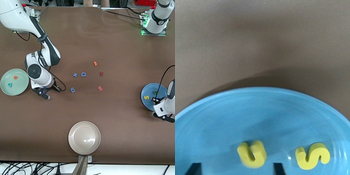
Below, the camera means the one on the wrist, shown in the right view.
- end effector lateral offset to the blue plate at (x=212, y=126): Left by 0.022 m.
- forward reach from fingertips to the blue plate at (x=212, y=126): 0.010 m.
